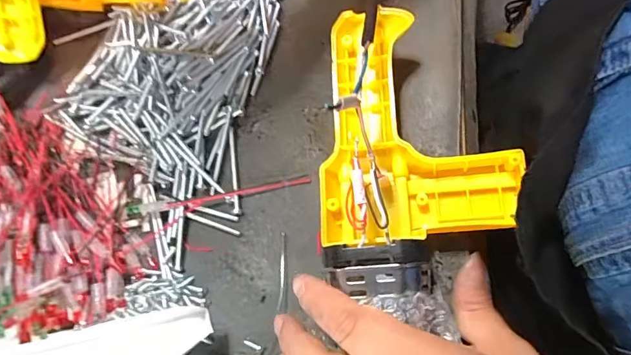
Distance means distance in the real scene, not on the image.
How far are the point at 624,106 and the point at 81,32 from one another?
15.67 inches

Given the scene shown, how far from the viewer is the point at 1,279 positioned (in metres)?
0.310

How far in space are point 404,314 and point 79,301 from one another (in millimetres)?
212

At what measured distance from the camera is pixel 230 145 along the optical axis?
30.4 cm

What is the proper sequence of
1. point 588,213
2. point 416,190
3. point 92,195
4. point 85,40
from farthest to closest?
1. point 85,40
2. point 92,195
3. point 416,190
4. point 588,213

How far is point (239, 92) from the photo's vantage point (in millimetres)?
310

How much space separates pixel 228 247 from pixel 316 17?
18.4 cm

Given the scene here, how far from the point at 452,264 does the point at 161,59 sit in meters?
0.246

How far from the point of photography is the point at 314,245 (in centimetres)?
27.1

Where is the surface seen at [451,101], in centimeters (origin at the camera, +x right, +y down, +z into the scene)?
(9.3, -5.2, 28.2)

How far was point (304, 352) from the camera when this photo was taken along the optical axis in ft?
0.669

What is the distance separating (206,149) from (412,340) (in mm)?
196

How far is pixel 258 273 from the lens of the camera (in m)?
0.277

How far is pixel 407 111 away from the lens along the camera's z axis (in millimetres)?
285

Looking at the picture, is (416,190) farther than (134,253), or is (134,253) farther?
(134,253)

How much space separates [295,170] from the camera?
285 millimetres

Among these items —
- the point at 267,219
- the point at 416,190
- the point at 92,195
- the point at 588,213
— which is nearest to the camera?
the point at 588,213

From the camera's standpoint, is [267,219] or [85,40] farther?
[85,40]

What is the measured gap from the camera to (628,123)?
172 mm

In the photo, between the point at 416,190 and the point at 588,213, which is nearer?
the point at 588,213

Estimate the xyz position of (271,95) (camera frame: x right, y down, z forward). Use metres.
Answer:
(-0.030, -0.058, 0.308)

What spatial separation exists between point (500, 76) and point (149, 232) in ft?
0.969

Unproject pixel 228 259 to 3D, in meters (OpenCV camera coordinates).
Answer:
(-0.056, 0.054, 0.285)
